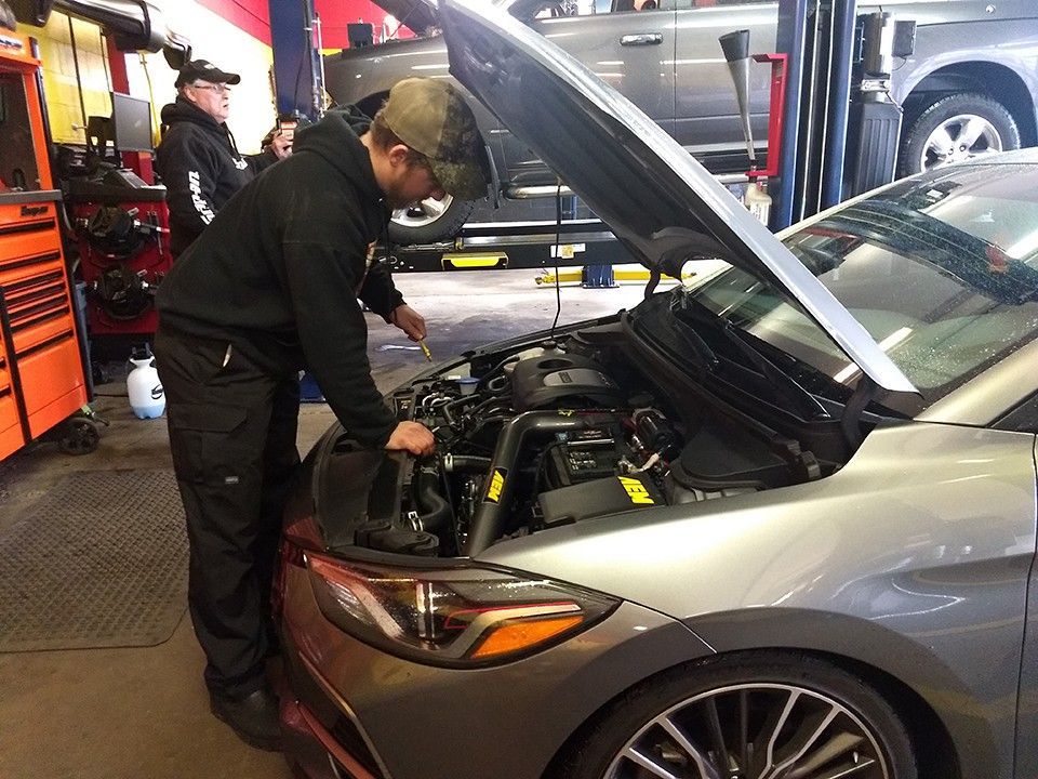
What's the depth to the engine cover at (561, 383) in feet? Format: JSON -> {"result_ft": 8.3}
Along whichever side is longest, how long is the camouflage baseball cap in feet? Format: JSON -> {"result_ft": 1.0}
